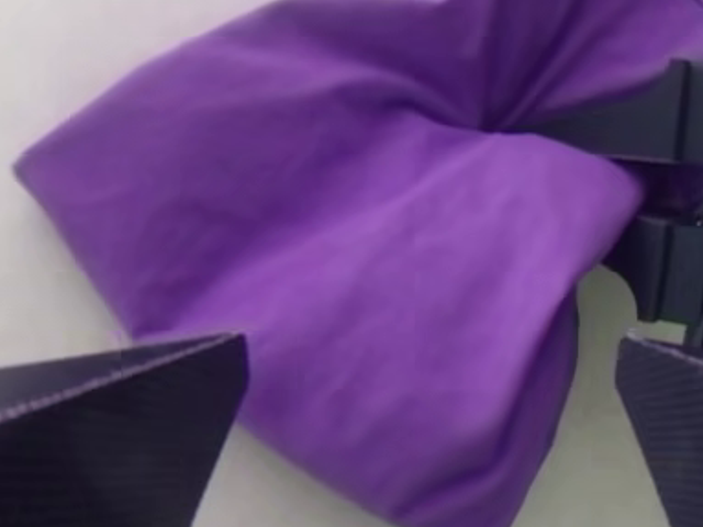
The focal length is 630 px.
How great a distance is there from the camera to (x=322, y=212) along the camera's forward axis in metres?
0.182

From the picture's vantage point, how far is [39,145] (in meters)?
0.166

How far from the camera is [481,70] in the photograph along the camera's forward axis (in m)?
0.198

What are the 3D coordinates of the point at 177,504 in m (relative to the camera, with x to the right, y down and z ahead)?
(-0.027, 0.037, 0.089)

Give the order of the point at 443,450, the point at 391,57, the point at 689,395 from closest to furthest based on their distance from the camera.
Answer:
1. the point at 689,395
2. the point at 443,450
3. the point at 391,57

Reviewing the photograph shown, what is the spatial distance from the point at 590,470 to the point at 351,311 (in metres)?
0.138

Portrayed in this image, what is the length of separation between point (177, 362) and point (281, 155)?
103 mm

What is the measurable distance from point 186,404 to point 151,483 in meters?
0.014

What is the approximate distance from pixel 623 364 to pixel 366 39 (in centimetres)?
13.0

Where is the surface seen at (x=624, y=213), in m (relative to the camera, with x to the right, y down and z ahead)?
(0.082, -0.014, 0.178)

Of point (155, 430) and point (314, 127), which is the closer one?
point (155, 430)

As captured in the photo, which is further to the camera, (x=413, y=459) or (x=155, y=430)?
(x=413, y=459)

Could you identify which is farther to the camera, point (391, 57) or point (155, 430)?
point (391, 57)

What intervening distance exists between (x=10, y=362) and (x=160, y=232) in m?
0.060

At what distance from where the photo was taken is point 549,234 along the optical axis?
16.8 cm

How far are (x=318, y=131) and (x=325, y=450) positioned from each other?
0.090 metres

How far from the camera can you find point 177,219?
172 mm

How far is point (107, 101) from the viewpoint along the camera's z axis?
0.170m

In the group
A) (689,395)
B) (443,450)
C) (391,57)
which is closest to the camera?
(689,395)

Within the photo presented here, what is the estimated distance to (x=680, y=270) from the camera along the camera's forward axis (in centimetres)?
17.7

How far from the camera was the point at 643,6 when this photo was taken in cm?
19.6

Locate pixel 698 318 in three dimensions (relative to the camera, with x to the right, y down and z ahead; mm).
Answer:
(108, 20, 178)

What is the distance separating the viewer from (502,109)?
0.208m
